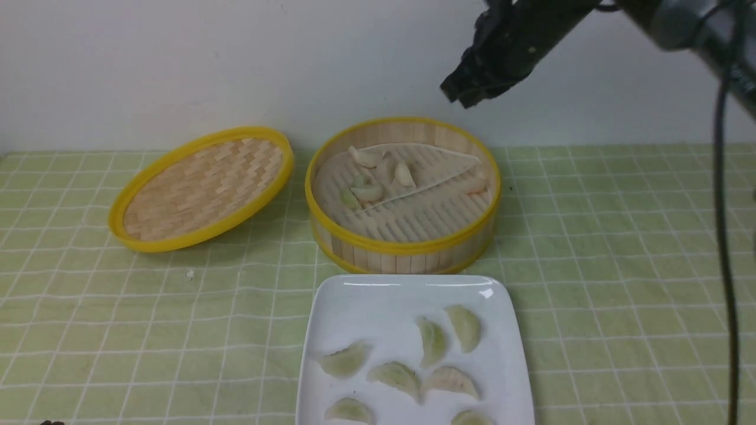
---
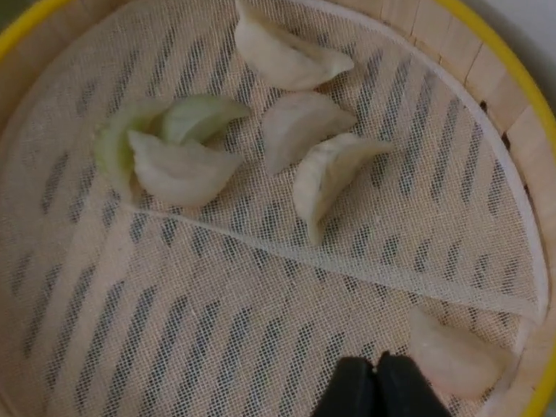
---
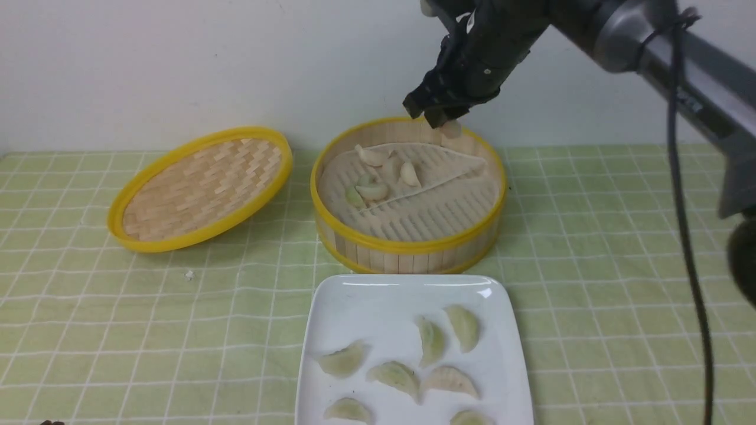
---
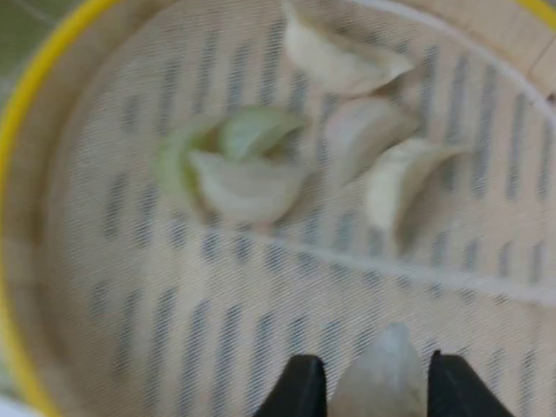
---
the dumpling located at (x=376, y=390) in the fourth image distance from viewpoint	0.111 m.
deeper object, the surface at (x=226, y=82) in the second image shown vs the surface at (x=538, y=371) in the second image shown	The surface at (x=226, y=82) in the second image shown.
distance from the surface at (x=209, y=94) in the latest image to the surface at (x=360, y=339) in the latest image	0.119 m.
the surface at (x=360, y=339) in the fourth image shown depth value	0.266 m.
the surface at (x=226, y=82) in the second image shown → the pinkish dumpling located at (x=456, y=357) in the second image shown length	0.157 m.
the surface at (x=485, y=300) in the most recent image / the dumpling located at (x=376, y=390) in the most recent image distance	0.167 m.
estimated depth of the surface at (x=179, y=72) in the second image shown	0.303 m.
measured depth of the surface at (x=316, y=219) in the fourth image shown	0.275 m.
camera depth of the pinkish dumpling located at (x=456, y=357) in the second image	0.264 m.
